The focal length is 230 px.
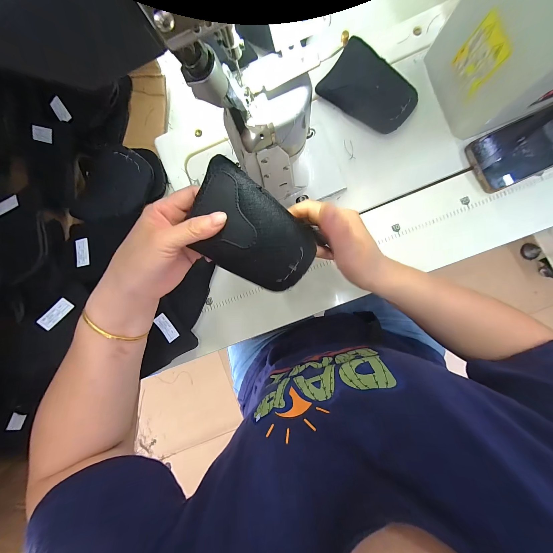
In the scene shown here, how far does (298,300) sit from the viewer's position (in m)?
0.35

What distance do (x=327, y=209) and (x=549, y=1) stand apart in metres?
0.25

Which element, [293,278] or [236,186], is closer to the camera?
[236,186]

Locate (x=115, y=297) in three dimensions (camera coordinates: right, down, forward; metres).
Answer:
(-0.141, 0.019, 0.204)

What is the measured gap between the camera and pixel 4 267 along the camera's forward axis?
1.023 ft

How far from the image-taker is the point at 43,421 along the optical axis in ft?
0.75

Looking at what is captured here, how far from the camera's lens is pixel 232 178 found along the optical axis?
0.21 m

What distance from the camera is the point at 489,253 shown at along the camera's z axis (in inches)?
40.30

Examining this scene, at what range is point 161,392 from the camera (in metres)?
1.12

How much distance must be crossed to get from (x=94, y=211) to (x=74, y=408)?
0.895ft

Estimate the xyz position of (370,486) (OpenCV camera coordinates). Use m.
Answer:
(0.061, 0.137, 0.152)

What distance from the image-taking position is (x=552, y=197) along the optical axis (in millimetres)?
308

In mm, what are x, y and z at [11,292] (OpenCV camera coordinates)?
(-362, 21, 319)

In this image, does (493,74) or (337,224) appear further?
(493,74)

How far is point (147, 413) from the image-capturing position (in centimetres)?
110.4

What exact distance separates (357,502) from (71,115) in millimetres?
578

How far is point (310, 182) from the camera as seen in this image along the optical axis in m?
0.34

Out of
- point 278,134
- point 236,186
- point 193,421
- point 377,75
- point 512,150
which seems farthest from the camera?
point 193,421

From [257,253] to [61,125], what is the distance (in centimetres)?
39.4

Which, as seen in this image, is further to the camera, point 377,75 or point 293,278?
point 377,75

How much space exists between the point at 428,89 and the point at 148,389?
54.39 inches

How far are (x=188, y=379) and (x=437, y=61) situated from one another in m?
1.29

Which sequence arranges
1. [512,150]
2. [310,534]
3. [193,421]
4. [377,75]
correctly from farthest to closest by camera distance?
[193,421] > [512,150] > [377,75] > [310,534]
